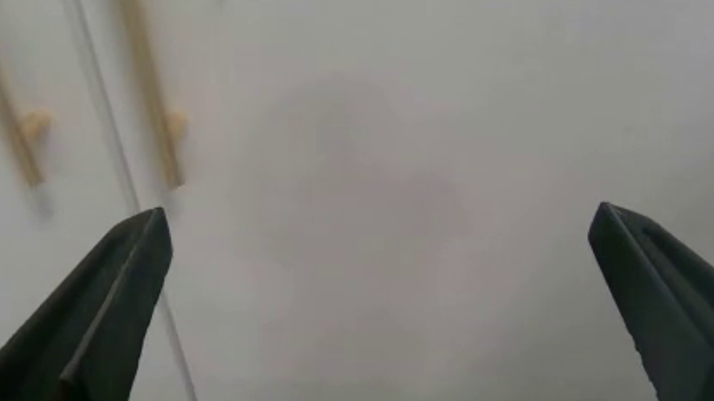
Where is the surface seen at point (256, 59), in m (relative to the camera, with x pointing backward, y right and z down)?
(-0.274, -0.048, -0.067)

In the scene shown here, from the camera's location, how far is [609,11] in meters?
0.263

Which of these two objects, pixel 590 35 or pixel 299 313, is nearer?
pixel 590 35

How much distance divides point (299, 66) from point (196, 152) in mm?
76

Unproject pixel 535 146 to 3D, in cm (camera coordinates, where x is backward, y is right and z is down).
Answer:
(-30.4, 9.5, -2.9)

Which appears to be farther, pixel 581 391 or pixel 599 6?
pixel 581 391

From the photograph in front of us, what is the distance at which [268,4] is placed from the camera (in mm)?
259

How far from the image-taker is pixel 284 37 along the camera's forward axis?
26.8 cm

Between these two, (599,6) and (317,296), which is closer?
(599,6)

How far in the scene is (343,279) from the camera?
14.31 inches

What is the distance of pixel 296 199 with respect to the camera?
0.324m

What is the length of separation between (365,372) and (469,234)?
0.154 meters

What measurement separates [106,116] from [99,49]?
0.119 ft

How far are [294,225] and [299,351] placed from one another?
123mm

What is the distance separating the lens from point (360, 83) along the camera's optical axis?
28.2 centimetres

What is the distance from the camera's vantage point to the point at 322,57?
0.274 metres

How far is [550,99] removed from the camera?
0.945 feet

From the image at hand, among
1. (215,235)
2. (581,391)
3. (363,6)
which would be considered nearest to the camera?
(363,6)

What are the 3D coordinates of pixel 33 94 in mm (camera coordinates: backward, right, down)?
(-284, -164, -54)

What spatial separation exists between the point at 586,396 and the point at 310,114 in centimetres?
33.5

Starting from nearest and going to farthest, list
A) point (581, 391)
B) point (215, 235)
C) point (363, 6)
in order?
1. point (363, 6)
2. point (215, 235)
3. point (581, 391)

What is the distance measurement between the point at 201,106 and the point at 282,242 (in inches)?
3.88

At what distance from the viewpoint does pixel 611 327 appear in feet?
1.306
